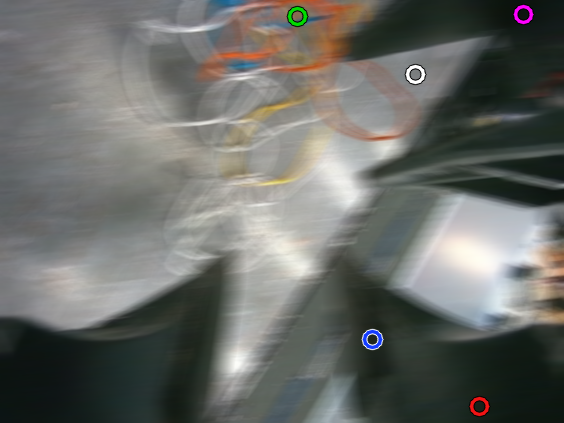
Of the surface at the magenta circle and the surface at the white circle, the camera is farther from the surface at the white circle.
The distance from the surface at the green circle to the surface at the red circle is 21.4 centimeters.
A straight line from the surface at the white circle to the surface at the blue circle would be 27.6 centimeters long.
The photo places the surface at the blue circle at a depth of 8.3 centimeters.
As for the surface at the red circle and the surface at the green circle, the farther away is the surface at the green circle.
